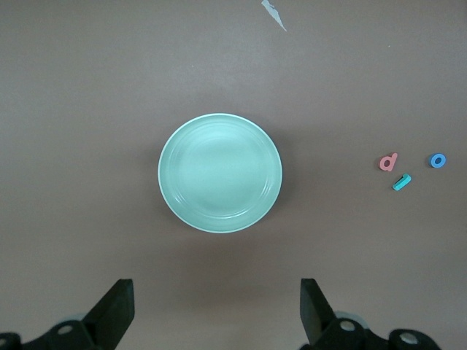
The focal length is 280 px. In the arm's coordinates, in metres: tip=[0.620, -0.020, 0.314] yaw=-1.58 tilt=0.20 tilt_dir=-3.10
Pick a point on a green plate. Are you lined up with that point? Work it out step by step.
Green plate: pixel (220, 173)
Spot straight below the gripper: (226, 161)
Gap right in the image ≈ -0.012 m
Gap up in the image ≈ -0.020 m
Image right, in the arm's axes = (cos(yaw), sin(yaw)) = (cos(-1.58), sin(-1.58)) = (-0.009, -1.000)
Image up, in the arm's axes = (-sin(yaw), cos(yaw)) = (1.000, -0.009)
Move = gap right * image right + gap up * image up = -0.012 * (-0.009, -1.000) + (-0.020) * (1.000, -0.009) = (-0.020, 0.012) m
Goal = tip + move = (0.620, -0.020) + (-0.020, 0.012) = (0.600, -0.008) m
Distance to move = sqrt((-0.020)^2 + 0.012^2) = 0.023 m
Lined up (within 0.02 m)? 0.023 >= 0.02, so no
